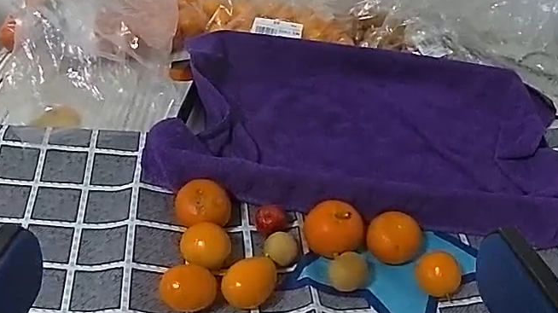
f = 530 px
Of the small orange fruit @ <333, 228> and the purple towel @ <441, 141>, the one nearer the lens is the small orange fruit.
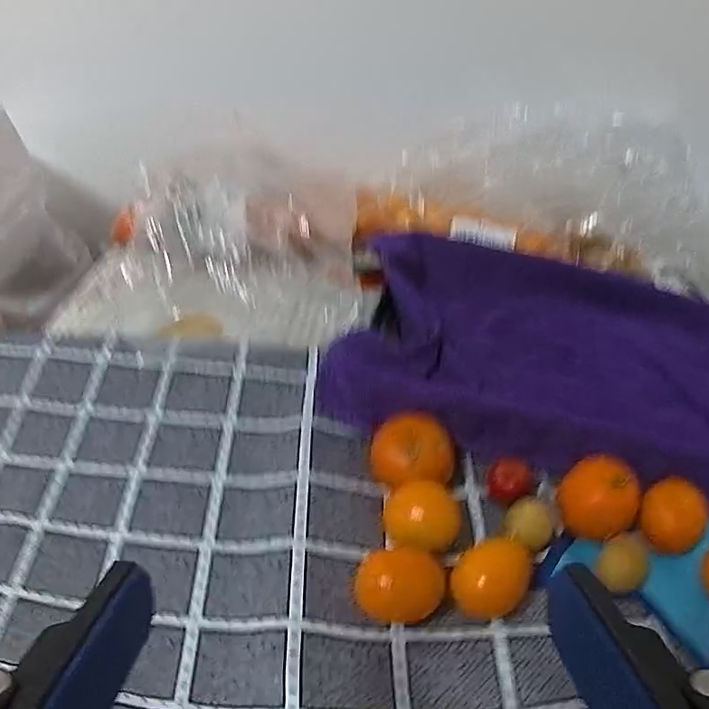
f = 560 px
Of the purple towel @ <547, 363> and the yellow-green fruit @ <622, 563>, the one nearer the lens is the yellow-green fruit.
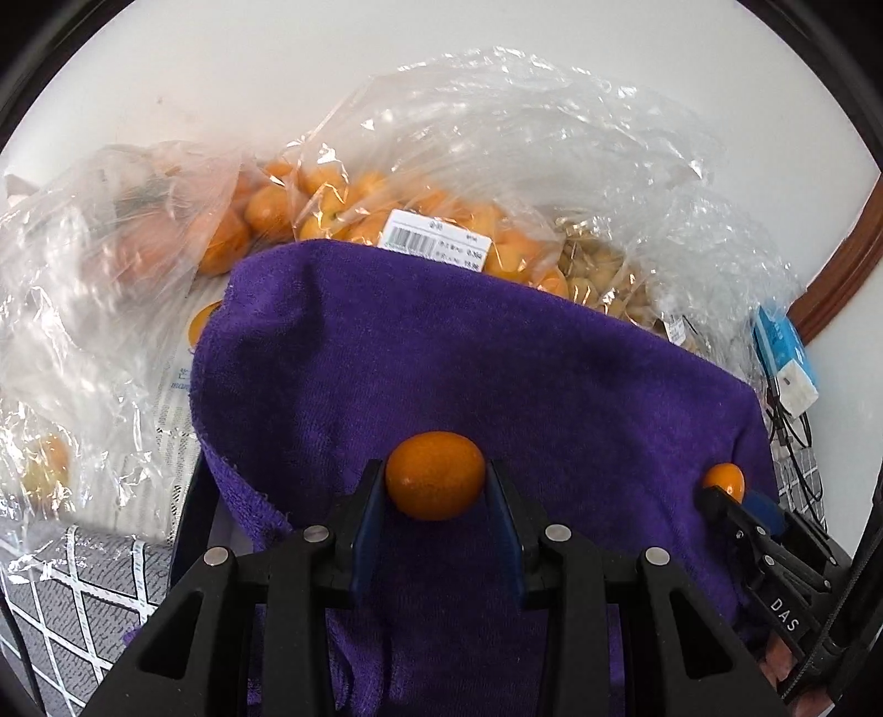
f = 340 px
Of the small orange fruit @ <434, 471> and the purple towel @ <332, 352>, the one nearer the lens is the small orange fruit.
